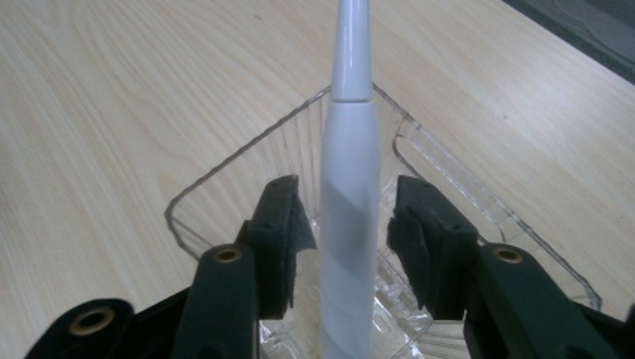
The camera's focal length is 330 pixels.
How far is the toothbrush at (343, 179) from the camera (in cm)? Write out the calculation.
Real span ≈ 1.8 cm
Edges: (321, 179), (378, 179)
Span in pixels = 378 - 321 = 57 px
Distance from the camera = focal length × real span / span in pixels = 330 × 1.8 / 57 = 10.4 cm
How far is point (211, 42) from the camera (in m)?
0.292
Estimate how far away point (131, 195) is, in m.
0.227
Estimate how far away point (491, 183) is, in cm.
23.7
